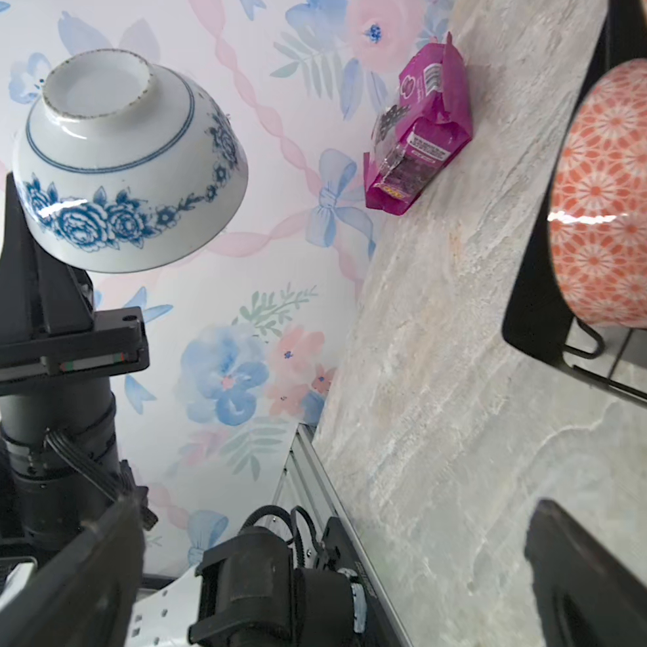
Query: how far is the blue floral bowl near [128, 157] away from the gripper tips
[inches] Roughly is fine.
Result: around 7 inches
